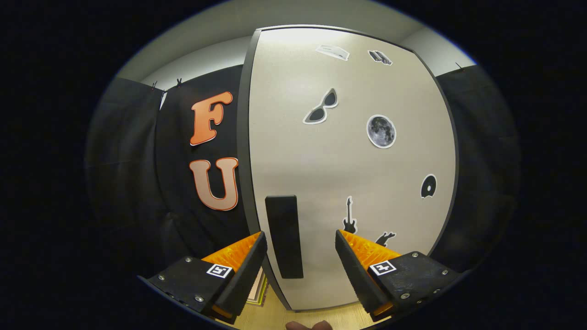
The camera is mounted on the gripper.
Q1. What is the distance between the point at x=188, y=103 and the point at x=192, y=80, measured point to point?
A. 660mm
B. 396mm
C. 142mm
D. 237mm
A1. D

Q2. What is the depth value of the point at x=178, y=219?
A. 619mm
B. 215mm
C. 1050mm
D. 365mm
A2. A

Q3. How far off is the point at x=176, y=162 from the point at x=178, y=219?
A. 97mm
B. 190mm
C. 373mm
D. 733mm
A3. C

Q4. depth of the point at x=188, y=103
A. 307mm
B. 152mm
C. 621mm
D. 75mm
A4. C

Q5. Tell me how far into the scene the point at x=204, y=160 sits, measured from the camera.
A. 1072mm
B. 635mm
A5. B

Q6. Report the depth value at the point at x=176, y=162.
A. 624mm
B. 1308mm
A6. A

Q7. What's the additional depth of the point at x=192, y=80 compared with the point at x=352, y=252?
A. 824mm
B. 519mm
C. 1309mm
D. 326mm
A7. B

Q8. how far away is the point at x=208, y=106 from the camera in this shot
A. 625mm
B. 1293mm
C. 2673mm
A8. A

